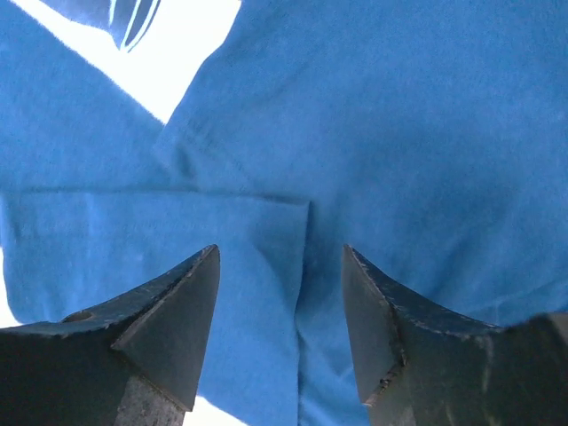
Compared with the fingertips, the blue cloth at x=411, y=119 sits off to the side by 5.4 cm right.
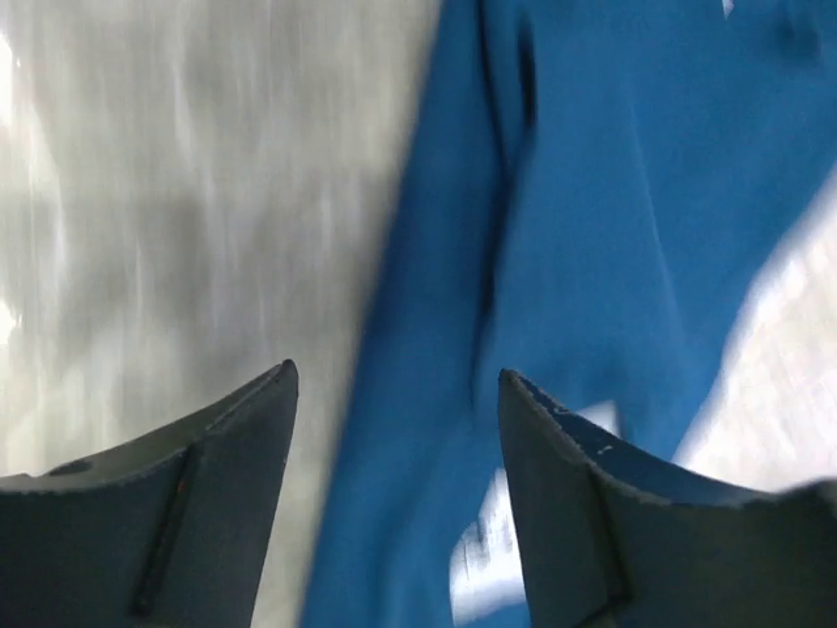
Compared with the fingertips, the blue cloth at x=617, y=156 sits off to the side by 8.1 cm right.
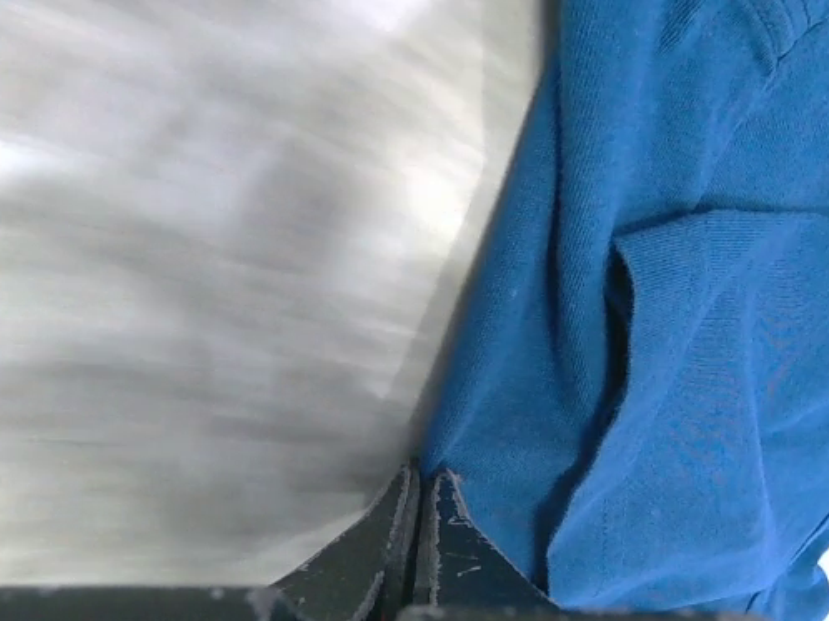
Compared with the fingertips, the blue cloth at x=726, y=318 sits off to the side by 7.8 cm right.
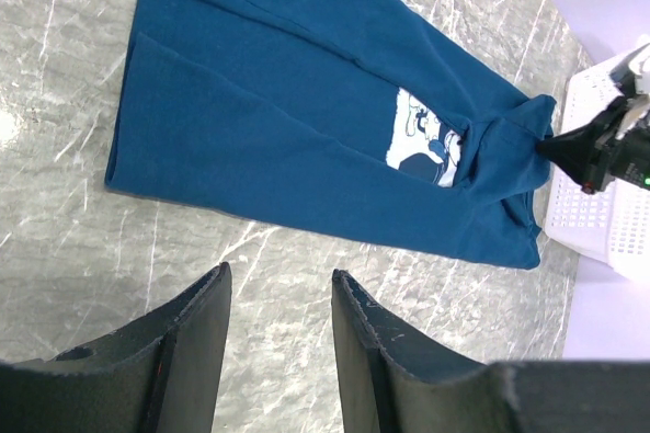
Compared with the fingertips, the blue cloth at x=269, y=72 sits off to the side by 2.0 cm left.
